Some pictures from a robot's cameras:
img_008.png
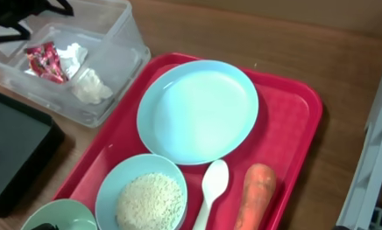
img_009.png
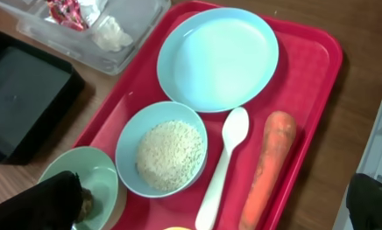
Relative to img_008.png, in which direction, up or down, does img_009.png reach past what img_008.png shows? Down.
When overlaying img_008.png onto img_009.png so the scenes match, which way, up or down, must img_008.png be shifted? Up.
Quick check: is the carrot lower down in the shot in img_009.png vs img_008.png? No.
